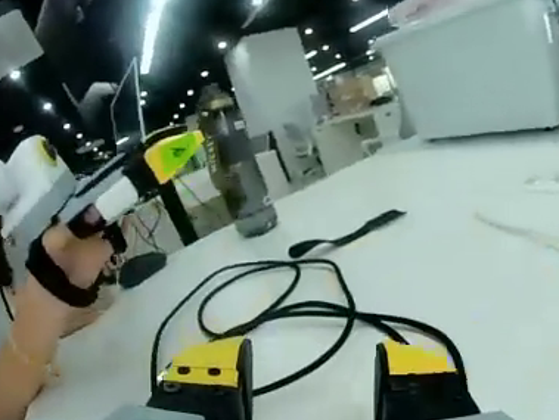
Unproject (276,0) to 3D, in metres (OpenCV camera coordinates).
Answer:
(-0.140, -3.071, 3.856)

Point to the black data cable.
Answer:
[276, 316]

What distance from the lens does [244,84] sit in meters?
4.793

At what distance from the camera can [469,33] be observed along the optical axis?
42.5 cm

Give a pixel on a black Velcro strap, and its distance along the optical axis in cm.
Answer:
[381, 221], 34.9 cm

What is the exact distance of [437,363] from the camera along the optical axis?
8.0cm

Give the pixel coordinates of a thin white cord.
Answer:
(555, 242)

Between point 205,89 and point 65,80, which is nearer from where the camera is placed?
point 205,89

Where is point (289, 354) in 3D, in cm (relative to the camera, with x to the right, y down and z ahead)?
(0.5, 10.0, 20.0)

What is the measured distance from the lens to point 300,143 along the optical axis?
4.704 meters

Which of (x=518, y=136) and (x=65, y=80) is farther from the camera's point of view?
(x=65, y=80)

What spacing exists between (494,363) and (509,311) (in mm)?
42

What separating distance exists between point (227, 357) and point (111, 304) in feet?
1.391

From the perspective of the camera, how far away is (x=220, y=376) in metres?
0.083

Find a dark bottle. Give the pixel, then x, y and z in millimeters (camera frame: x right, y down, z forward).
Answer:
(239, 186), at (-60, -35, 467)

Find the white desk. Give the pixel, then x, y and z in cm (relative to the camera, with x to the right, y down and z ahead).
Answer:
[542, 354], at (12.7, 7.7, 10.2)

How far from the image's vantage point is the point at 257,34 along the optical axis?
14.942 feet

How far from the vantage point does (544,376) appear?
9.0 cm

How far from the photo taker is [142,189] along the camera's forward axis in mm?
220

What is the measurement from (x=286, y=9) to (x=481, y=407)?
17.219 feet

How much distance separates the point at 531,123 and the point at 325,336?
1.780 feet

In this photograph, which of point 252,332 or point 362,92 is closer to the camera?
point 252,332
